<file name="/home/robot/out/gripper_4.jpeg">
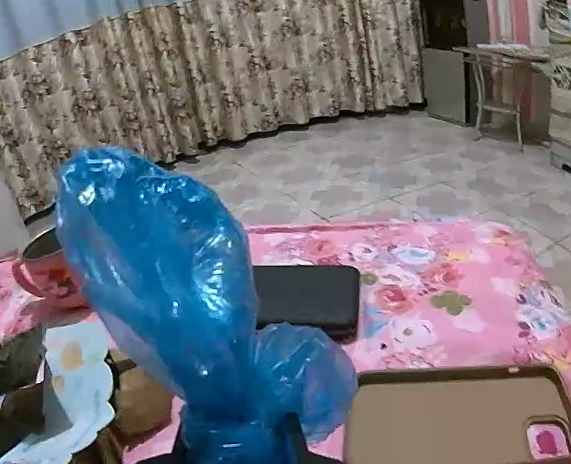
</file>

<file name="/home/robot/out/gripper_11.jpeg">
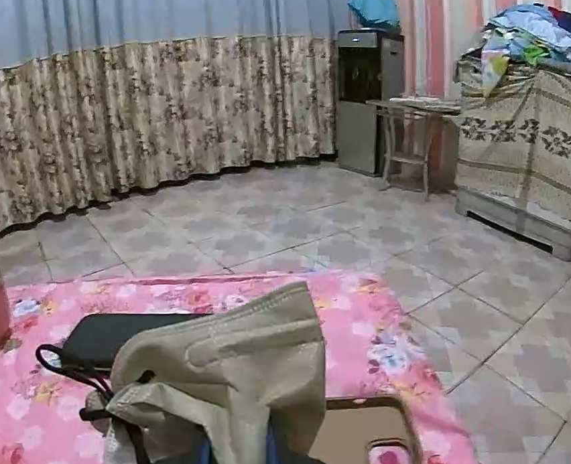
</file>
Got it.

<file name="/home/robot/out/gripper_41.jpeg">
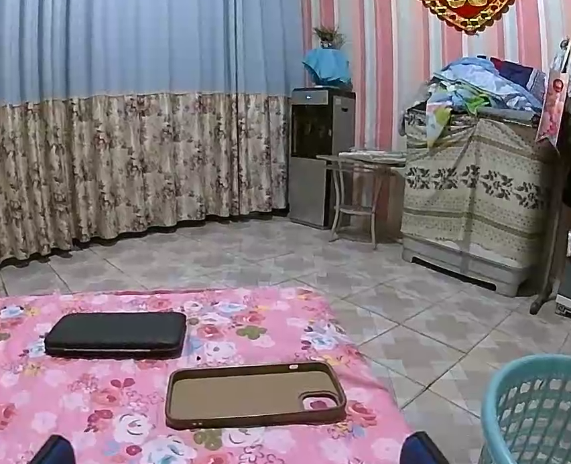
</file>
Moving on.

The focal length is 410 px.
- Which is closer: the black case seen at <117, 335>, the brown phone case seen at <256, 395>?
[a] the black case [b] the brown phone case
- b
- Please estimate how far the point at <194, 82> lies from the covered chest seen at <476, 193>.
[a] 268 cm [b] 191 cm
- b
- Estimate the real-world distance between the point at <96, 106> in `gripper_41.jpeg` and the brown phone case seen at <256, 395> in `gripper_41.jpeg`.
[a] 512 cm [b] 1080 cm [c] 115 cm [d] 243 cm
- d
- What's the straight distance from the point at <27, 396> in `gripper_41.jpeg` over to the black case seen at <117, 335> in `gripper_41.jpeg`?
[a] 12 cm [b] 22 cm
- a
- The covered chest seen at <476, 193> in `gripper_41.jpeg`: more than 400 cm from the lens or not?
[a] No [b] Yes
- a
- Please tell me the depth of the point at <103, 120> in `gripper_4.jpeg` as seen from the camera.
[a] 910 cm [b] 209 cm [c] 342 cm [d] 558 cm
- b
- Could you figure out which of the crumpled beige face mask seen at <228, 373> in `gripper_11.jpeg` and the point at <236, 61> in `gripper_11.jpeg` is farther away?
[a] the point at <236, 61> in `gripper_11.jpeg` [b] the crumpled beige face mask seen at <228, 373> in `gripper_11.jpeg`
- a
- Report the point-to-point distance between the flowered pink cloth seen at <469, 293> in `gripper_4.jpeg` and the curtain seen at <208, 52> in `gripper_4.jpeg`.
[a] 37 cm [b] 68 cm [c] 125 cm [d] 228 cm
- d
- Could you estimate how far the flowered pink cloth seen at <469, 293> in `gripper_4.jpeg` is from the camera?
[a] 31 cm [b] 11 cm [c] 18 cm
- a
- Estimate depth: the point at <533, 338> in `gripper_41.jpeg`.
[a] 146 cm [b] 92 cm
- a
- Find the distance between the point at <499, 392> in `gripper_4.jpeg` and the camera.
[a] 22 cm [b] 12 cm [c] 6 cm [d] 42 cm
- a
